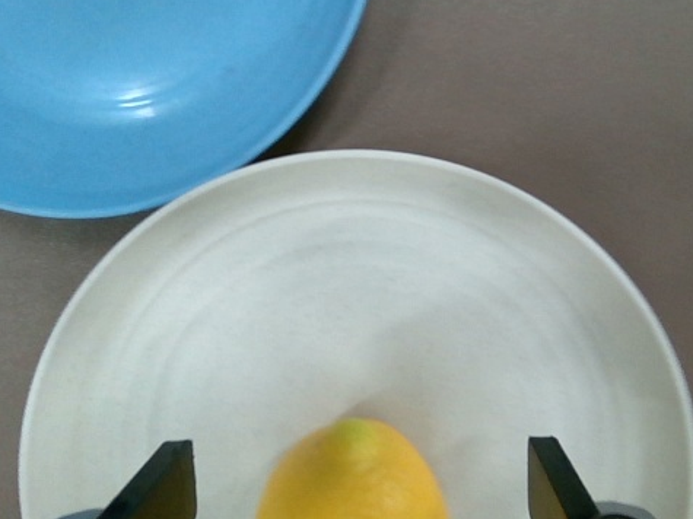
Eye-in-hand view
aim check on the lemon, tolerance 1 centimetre no
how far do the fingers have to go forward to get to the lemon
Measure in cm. 0.6 centimetres
